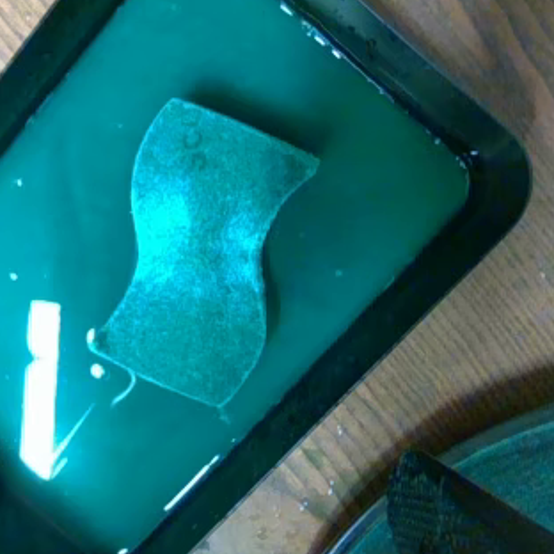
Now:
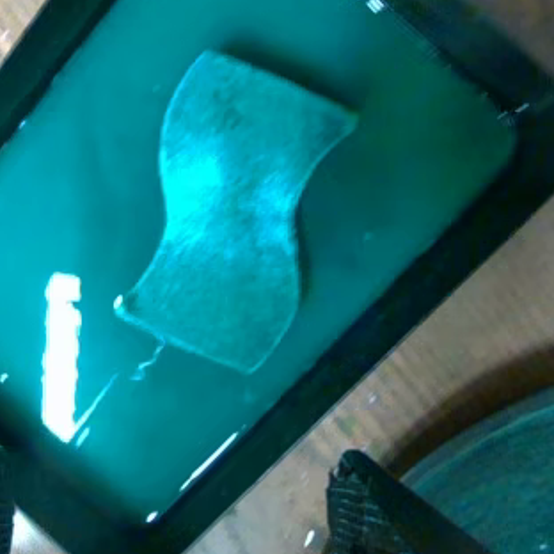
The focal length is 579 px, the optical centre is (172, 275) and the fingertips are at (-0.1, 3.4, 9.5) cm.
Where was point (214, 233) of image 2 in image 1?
[183, 271]
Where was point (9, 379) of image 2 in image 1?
out of view
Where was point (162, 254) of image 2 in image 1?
[133, 292]
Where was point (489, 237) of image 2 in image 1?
[447, 273]
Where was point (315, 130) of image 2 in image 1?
[279, 173]
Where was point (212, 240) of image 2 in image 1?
[181, 278]
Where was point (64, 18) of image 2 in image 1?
[37, 64]
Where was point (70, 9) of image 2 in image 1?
[42, 56]
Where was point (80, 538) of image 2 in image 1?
out of view
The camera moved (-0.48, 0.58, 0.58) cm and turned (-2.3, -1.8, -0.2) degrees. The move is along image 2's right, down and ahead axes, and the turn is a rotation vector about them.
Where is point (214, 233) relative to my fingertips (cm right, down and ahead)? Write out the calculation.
In image 1: (183, 271)
Lens distortion: small
Without the rotation = (183, 271) rotated by (2.3, 1.8, 0.2) degrees = (201, 248)
Shift in y = 248 - 233 = 15 px
Pixels from centre = 248 - 275 = -27 px
Depth = (focal length * move down - pixels from centre * move ahead) / shift = (579 * 0.58 - (-27) * 0.58) / 15 = (335.82 - (-15.66)) / 15 = 351.48 / 15 = 23.4 cm
Right of the camera = (x - centre x) * depth / focal length = (214 - 172) * 23.4 / 579 = 1.7 cm
Down from the camera = (y - centre y) * depth / focal length = (233 - 275) * 23.4 / 579 = -1.7 cm
From the fingertips = (right, down, depth) - fingertips = (1.7, -1.7, 23.4) - (-0.1, 3.4, 9.5) = (1.8, -5.1, 13.9) cm
Between the fingers? no
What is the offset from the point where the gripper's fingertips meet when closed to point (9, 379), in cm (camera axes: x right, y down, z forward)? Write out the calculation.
In image 1: out of view, so can't triangulate
Depth ≈ 28.6 cm
Right of the camera = (x - centre x) * depth / focal length = (9 - 172) * 28.6 / 579 = -8.1 cm
Down from the camera = (y - centre y) * depth / focal length = (379 - 275) * 28.6 / 579 = 5.1 cm
From the fingertips = (right, down, depth) - fingertips = (-8.1, 5.1, 28.6) - (-0.1, 3.4, 9.5) = (-8.0, 1.7, 19.1) cm
Between the fingers? no
